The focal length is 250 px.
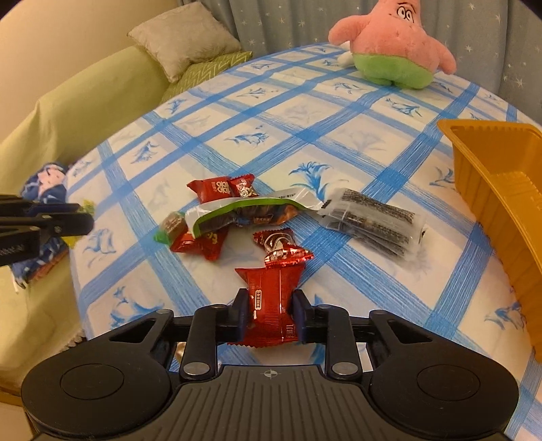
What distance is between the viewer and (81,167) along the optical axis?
36.9cm

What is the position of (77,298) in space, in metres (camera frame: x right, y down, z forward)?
(-0.208, 0.068, 0.211)

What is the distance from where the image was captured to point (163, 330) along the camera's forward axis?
0.076 meters

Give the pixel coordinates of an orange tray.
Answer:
(491,170)

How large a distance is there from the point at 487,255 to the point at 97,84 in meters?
1.377

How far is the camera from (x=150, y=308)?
19.0cm

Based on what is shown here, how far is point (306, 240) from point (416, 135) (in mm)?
222

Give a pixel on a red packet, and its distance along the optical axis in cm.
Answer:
[269,299], 13.5 cm

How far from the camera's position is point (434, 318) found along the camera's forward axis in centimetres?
15.1

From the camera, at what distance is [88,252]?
0.782ft

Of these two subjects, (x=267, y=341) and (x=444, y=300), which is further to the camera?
(x=444, y=300)

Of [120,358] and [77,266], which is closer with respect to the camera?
[120,358]

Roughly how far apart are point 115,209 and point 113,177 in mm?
79

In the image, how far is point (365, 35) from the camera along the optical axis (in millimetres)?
305

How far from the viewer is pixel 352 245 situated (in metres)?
0.200

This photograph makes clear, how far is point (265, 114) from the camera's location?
13.68 inches

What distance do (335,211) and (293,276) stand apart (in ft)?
0.243

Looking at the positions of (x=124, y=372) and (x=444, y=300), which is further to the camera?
(x=444, y=300)

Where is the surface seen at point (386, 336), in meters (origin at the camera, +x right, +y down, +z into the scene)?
(0.037, 0.032, 0.070)

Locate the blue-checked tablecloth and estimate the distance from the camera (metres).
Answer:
(305,112), 0.336 metres
